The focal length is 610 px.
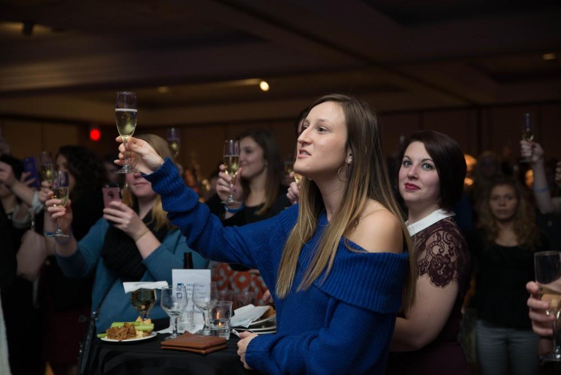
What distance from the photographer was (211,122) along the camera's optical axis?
1341 cm

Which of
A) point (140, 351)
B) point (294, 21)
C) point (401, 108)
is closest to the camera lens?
point (140, 351)

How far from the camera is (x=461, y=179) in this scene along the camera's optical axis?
7.89 feet

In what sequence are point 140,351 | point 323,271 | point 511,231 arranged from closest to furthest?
1. point 323,271
2. point 140,351
3. point 511,231

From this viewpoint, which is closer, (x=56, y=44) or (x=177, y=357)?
(x=177, y=357)

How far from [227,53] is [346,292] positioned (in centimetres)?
640

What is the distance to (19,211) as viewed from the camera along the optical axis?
13.5 feet

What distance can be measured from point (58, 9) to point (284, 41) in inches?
95.9

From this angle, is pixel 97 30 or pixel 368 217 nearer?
pixel 368 217

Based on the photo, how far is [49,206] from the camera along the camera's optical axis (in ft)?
9.07

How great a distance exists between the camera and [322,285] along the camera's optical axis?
1.72 m

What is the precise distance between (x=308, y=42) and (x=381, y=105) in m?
5.95

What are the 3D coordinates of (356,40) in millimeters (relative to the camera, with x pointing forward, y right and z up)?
(6324, 792, 1529)

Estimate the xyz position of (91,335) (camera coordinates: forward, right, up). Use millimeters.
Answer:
(2691, -837, -658)

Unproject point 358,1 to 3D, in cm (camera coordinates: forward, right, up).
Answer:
(591, 76, 181)

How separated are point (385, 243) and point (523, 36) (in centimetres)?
548

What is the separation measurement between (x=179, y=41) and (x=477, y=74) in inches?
193

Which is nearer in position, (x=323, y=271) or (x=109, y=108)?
(x=323, y=271)

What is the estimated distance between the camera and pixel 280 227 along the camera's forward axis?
205 centimetres

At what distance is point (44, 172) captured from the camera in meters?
3.66

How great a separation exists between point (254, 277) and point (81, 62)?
19.9 feet

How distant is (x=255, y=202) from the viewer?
3.70m

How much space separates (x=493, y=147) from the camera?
1153cm
